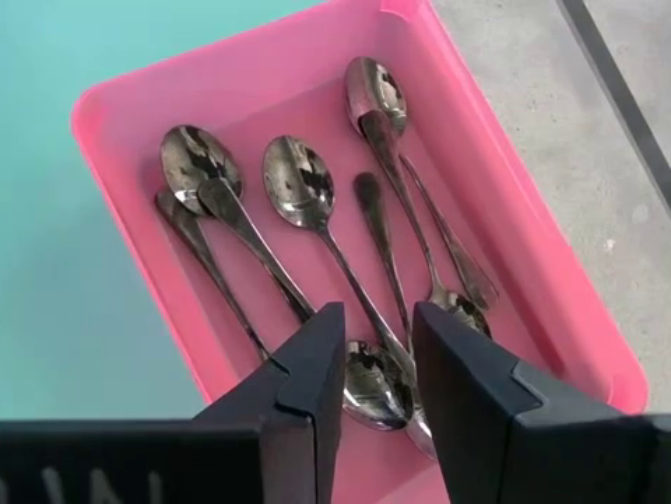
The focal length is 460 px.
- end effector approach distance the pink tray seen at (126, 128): 0.131 meters
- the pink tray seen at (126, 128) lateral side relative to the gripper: left
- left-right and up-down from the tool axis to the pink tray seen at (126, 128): left 0.119 meters, up 0.036 meters
